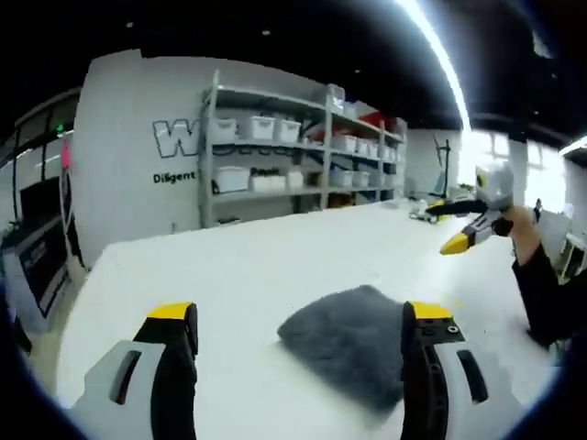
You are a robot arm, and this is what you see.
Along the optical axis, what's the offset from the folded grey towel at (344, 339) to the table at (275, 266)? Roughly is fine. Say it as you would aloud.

Twenty-nine centimetres

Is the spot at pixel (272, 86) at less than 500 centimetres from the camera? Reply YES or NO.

YES

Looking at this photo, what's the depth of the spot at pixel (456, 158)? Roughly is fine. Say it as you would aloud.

Three hundred ninety-seven centimetres

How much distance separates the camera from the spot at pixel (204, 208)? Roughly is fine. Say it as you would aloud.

Two hundred twenty centimetres

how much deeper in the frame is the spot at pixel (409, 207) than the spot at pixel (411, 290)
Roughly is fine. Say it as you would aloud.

One hundred centimetres

